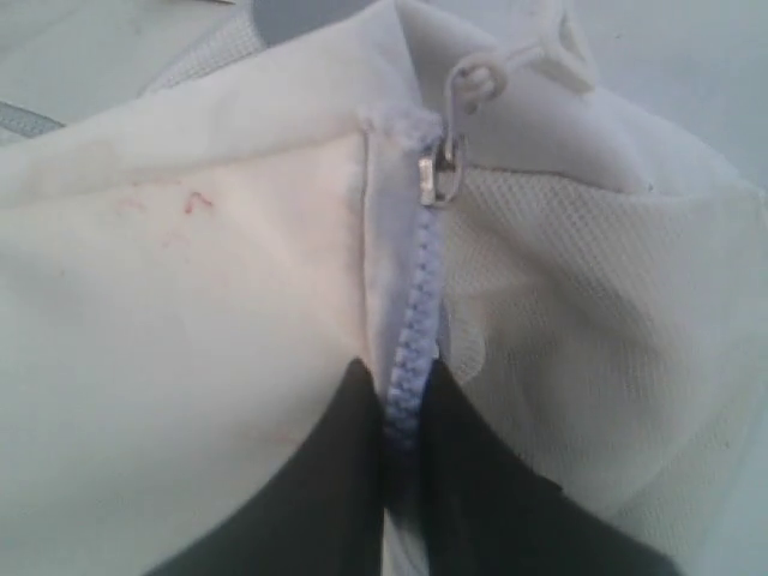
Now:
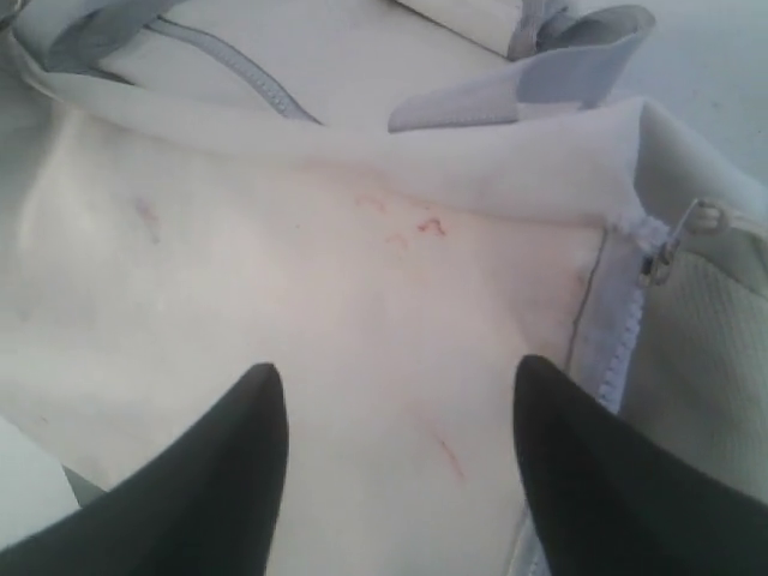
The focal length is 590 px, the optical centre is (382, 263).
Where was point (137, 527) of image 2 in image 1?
on the gripper
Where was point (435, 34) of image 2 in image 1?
out of view
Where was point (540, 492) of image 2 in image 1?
on the gripper
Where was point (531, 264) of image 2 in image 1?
[303, 198]
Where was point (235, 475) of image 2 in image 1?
on the gripper
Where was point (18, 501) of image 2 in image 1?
out of view
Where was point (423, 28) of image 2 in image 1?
out of view
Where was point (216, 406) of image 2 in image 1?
on the gripper
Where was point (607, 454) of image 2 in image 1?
on the gripper
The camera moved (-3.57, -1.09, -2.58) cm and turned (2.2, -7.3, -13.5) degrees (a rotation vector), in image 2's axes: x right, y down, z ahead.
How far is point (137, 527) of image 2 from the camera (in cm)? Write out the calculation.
Match in image 1: it moves with the camera, so can't triangulate
Depth ≈ 6.7 cm
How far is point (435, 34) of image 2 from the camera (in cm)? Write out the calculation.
Match in image 1: out of view, so can't triangulate
Depth ≈ 29.3 cm
